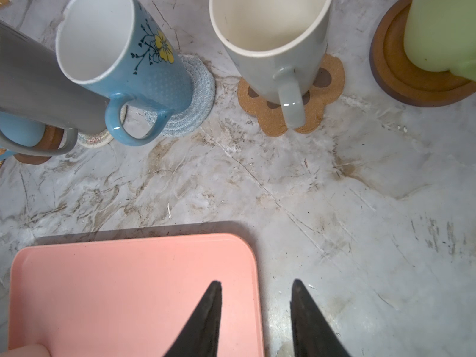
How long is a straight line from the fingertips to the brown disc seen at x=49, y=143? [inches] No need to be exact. 16 inches
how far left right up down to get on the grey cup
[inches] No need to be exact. Left by 9 inches, up by 3 inches
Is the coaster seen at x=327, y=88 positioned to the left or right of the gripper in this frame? Right
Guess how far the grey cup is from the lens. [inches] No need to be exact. 8 inches
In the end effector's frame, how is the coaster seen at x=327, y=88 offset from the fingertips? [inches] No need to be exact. Right by 3 inches, up by 3 inches, forward by 7 inches
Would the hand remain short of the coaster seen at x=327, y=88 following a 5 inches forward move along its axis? Yes
